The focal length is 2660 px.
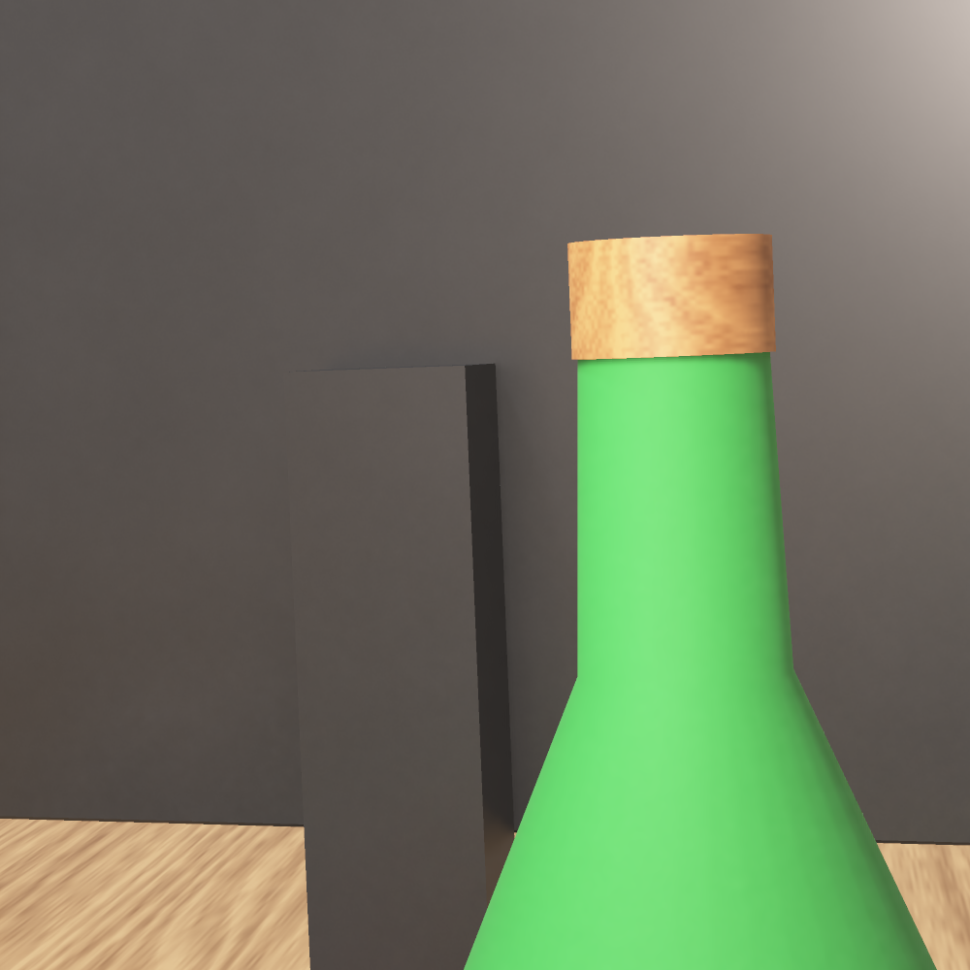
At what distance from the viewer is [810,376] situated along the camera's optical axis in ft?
2.400

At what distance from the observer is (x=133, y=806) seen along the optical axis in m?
0.812

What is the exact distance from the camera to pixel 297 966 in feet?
4.047

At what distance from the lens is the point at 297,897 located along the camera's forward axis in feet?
4.549

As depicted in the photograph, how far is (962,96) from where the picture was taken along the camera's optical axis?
71.2cm

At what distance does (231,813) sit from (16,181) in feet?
0.665

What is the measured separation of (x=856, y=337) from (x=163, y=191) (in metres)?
0.214

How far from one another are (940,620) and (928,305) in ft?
0.281

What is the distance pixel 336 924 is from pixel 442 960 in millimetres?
34

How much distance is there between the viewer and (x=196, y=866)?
148.0cm

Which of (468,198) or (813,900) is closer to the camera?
(813,900)

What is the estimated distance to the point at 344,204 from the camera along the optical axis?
0.775m

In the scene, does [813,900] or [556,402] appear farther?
[556,402]

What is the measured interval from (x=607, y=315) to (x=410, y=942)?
0.406 meters

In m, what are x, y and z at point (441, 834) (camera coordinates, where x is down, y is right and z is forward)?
(0.098, -0.012, 0.749)

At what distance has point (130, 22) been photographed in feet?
2.609

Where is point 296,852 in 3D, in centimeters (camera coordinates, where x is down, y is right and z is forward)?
(20.8, -10.7, 151.1)

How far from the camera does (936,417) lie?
0.720 metres

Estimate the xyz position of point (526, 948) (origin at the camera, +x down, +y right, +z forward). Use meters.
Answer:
(0.066, 0.006, 0.378)

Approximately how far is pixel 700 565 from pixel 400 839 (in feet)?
1.278

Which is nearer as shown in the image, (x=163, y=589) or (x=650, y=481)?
(x=650, y=481)
